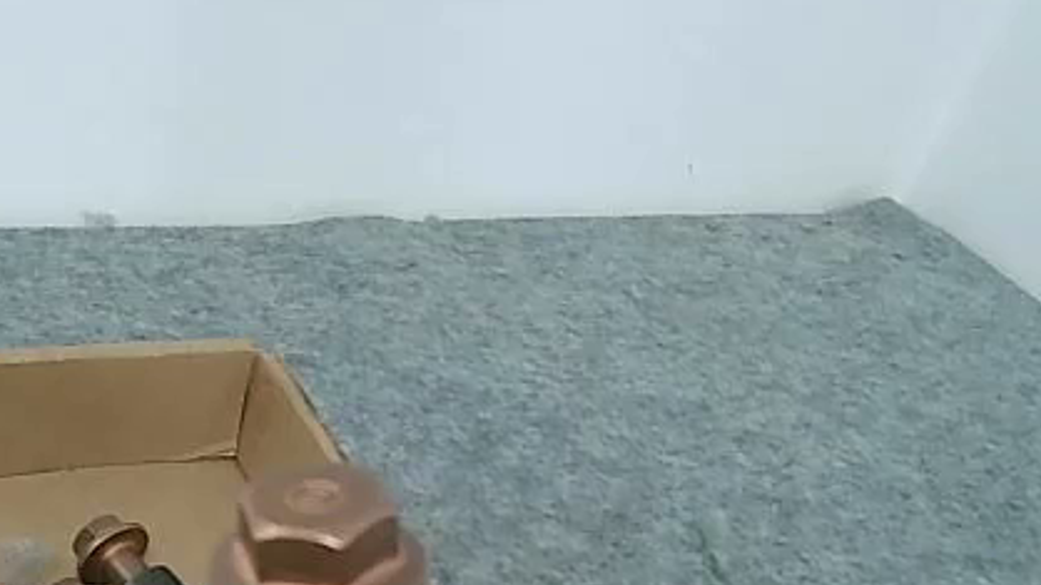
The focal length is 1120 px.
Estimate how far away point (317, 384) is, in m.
0.426
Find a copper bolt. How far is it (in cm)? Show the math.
Location: (110, 548)
Endpoints: (73, 551), (145, 551)
Apparent span = 145 − 73 = 72 px
True span ≈ 1.9 cm
Depth = focal length × true span / apparent span = 1120 × 1.9 / 72 = 29.6 cm
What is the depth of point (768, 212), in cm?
68.4
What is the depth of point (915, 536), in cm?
44.1
